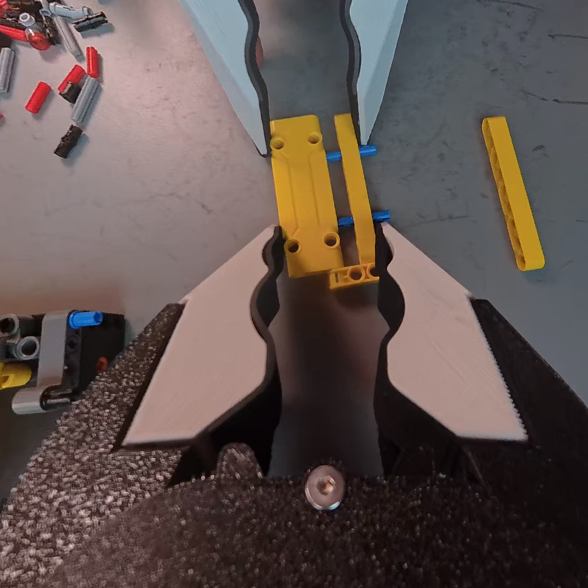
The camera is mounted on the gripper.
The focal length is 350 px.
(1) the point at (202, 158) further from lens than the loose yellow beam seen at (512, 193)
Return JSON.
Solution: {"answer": true}
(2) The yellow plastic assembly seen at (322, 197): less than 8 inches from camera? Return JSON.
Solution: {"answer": true}
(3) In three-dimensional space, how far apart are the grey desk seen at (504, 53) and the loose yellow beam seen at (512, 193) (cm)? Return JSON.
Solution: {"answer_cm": 7.8}
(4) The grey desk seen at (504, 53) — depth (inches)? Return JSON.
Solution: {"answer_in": 5.9}
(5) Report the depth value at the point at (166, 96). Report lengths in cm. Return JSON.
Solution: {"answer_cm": 17.2}
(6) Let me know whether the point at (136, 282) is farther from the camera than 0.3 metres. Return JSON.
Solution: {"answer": false}
